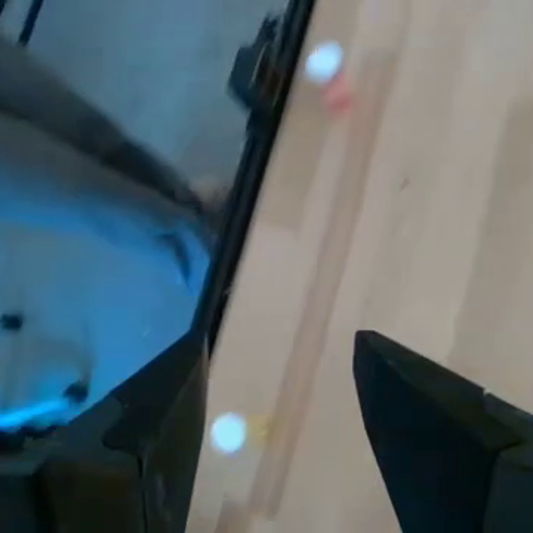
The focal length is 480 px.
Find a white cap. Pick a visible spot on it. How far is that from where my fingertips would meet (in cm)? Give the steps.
Where the fingertips would meet: at (291, 348), depth: about 10.9 cm
White cap: at (323, 64), depth: about 38.2 cm
Ahead = object depth - fingertip depth = 38.2 - 10.9 = 27.3 cm
Right of the fingertips: about 5.2 cm
Down from the fingertips: about -18.0 cm
Straight-line distance = sqrt(ahead^2 + right^2 + down^2) = sqrt(27.3^2 + 5.2^2 + (-18.0)^2) = 33.1 cm
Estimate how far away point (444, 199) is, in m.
0.377
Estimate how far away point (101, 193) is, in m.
1.063
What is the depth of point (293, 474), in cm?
37.8
